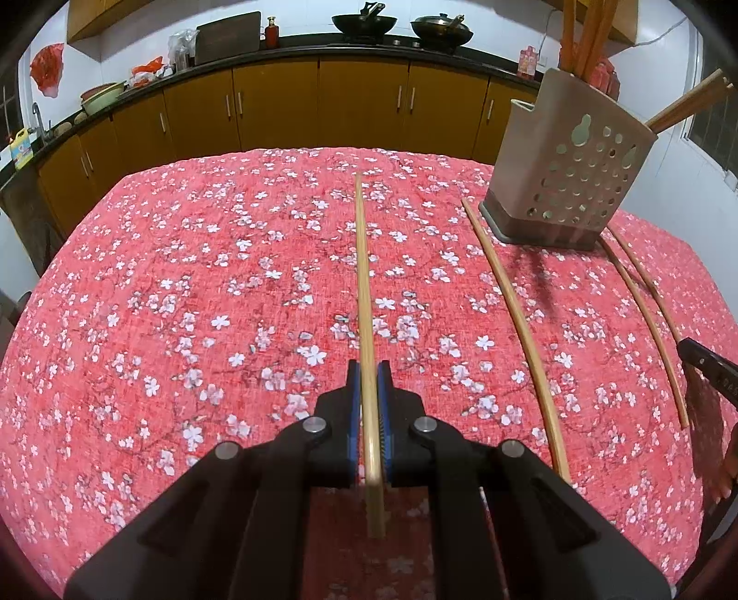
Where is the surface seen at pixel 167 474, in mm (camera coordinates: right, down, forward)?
(-91, 79, 86)

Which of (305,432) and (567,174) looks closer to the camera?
(305,432)

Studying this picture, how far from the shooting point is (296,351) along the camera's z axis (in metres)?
0.134

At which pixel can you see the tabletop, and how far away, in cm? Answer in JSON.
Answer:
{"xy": [185, 300], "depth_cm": 14.7}

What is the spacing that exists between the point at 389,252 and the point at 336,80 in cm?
115.6

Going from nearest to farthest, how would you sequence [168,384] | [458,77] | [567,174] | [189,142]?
[168,384]
[567,174]
[458,77]
[189,142]

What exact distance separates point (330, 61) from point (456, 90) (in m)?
0.561

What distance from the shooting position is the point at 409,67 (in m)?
0.875

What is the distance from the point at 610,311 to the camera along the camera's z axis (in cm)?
16.6

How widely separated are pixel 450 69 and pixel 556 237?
3.836ft

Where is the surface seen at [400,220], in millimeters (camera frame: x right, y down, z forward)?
(25, -61, 209)

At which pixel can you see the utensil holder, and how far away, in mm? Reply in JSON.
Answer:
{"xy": [567, 183], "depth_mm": 159}

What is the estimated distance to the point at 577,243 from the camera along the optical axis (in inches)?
8.19

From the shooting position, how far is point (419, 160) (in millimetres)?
282

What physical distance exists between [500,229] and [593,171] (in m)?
0.096

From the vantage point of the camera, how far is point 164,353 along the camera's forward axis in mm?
125

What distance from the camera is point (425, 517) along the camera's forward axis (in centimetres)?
8.9

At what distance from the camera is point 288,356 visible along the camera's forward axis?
132mm

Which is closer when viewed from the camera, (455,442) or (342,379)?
(455,442)
